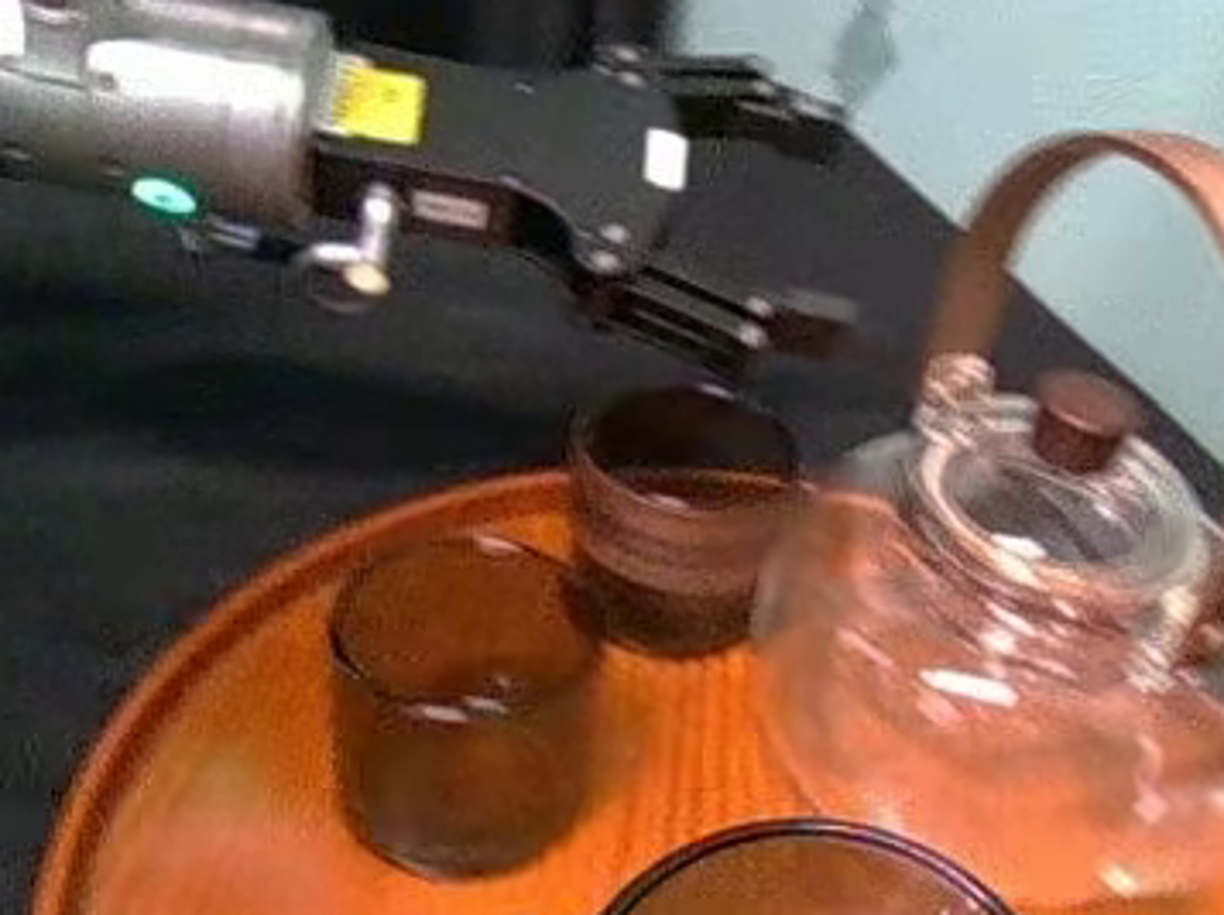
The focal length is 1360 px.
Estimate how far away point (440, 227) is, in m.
0.369
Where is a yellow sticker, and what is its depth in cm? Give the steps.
Location: (382, 104)
Edges: (337, 96), (424, 114)
Span in the image = √((424 - 337)² + (114 - 96)²) = 89 px
Real span ≈ 2.3 cm
Distance from the camera = focal length × real span / span in the image = 1360 × 2.3 / 89 = 35.1 cm
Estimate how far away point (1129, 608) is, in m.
0.322
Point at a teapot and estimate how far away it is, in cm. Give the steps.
Location: (1026, 656)
Edges: (1022, 155), (1068, 904)
Span in the image = √((1068 - 1022)² + (904 - 155)²) = 750 px
Real span ≈ 18.8 cm
Distance from the camera = focal length × real span / span in the image = 1360 × 18.8 / 750 = 34.1 cm
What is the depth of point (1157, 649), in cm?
31.9
